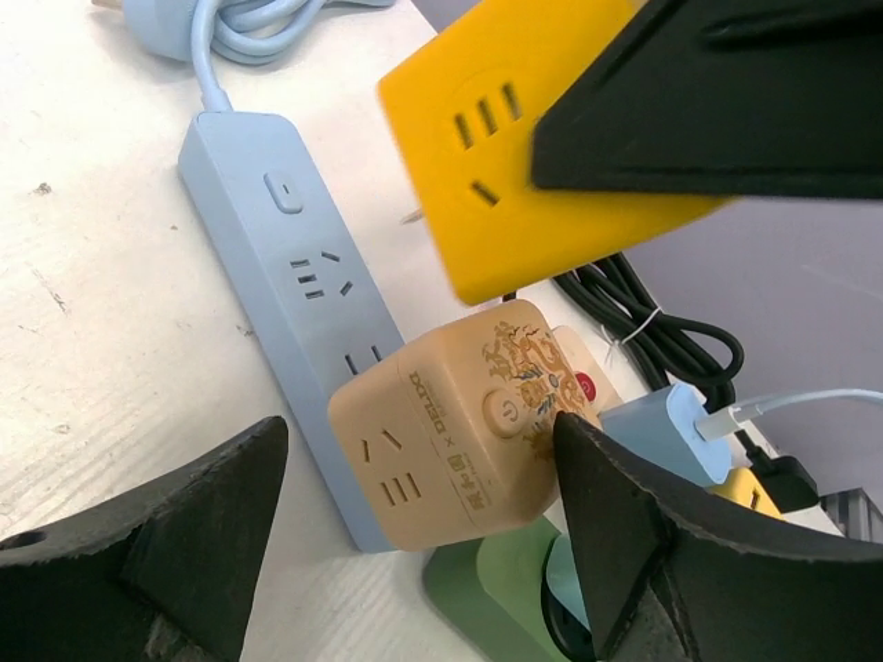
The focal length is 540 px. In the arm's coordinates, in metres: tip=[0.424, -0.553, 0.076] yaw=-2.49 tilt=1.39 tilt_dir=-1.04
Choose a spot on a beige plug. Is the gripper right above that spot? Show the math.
Beige plug: at (443, 428)
Spot straight below the gripper: (420, 424)
Gap right in the image: about -0.005 m (measured parallel to the ground, though from here the point appears right of the landing spot)
Gap up in the image: about -0.008 m
Image right, in the arm's axes = (cos(yaw), sin(yaw)) = (cos(-2.49), sin(-2.49)) = (-0.795, -0.606)
Image up, in the arm's axes = (-sin(yaw), cos(yaw)) = (0.606, -0.795)
Move = gap right * image right + gap up * image up = -0.005 * (-0.795, -0.606) + (-0.008) * (0.606, -0.795) = (-0.001, 0.009) m
New position = tip + move = (0.424, -0.553) + (-0.001, 0.009) = (0.423, -0.544) m
Length of the move = sqrt((-0.001)^2 + 0.009^2) = 0.009 m
Lined up (within 0.02 m)? 0.009 < 0.02, so yes
